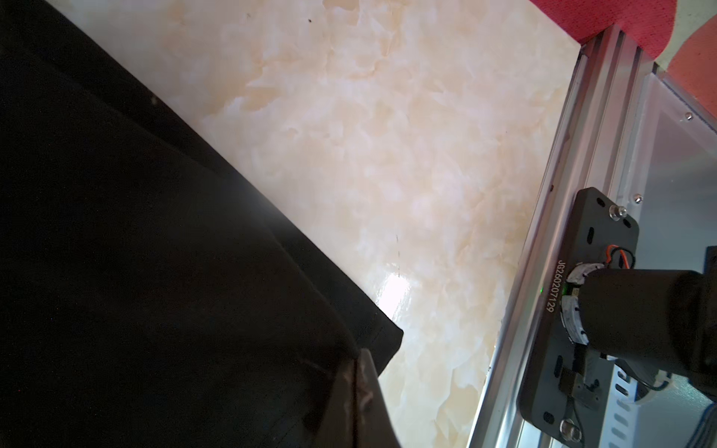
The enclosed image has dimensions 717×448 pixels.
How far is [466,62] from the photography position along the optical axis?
0.748 feet

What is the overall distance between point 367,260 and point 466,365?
0.10 meters

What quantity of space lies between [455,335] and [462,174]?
118mm

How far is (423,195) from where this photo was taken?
0.20 m

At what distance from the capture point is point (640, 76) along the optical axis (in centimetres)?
29.6

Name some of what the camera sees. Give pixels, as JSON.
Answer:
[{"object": "black cloth", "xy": [155, 272]}]

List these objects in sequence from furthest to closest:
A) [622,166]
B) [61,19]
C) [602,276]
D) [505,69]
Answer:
[622,166] > [505,69] > [602,276] > [61,19]

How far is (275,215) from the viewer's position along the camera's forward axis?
0.17 meters

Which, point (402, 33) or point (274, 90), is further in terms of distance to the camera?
point (402, 33)

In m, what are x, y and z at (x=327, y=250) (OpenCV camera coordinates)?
(-0.018, 0.020, 0.170)

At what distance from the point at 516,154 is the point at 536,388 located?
178 millimetres

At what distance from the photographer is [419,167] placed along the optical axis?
199mm

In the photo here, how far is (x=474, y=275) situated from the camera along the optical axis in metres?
0.20

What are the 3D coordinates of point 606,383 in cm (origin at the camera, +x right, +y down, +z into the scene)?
(20.3, 12.4, 20.1)

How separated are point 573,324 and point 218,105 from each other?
0.30m

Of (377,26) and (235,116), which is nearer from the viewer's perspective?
(235,116)

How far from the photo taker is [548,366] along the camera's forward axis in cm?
19.2

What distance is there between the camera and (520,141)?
0.755 feet
